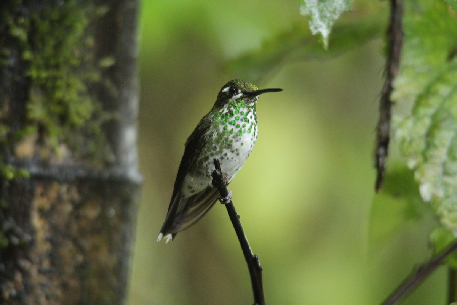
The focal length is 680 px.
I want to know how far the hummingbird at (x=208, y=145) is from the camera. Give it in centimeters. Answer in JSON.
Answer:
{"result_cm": 27.2}
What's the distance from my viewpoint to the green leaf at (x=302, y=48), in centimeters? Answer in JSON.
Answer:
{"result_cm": 46.0}
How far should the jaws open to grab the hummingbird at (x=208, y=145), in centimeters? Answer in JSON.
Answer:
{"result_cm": 2.4}
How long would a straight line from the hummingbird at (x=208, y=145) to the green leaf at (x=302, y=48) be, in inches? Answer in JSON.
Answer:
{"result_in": 8.2}
